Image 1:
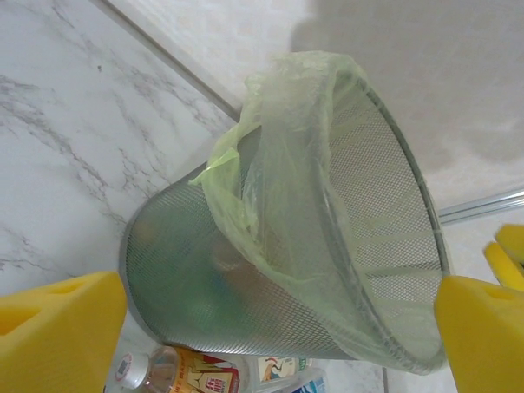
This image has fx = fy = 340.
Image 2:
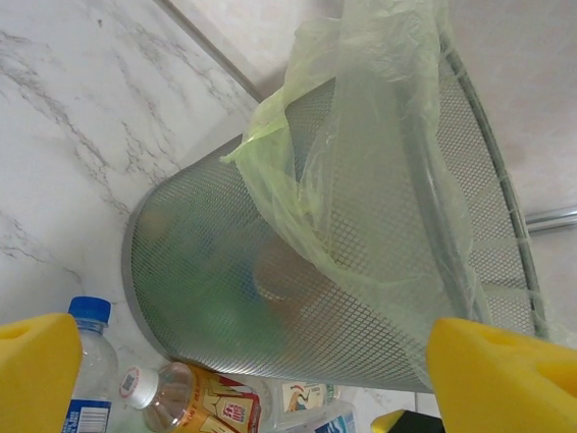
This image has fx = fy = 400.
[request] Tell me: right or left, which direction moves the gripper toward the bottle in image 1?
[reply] left
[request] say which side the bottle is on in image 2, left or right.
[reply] left
